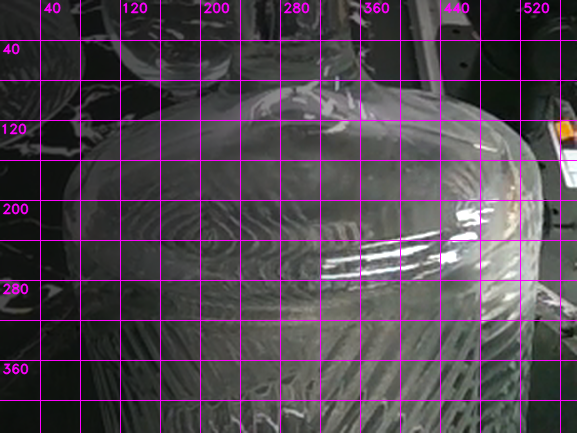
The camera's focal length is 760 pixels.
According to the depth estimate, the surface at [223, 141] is 4 in from the camera.
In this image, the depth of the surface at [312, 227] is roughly 4 in.
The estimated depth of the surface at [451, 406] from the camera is 4 in.
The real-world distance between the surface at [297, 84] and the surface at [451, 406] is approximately 2 in.
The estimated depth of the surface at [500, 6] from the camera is 17 in.
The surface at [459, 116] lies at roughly 4 in from the camera.
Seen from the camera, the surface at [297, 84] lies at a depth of 4 in.
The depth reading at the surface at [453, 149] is 4 in.
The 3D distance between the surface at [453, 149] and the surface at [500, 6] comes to 15 in.
